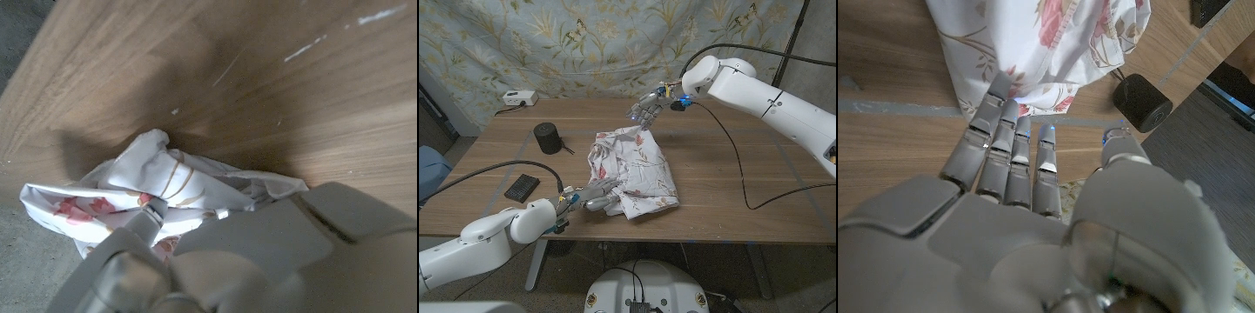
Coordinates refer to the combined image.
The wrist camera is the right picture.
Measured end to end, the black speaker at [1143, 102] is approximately 12.0 centimetres.
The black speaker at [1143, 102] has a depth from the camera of 39.5 centimetres.
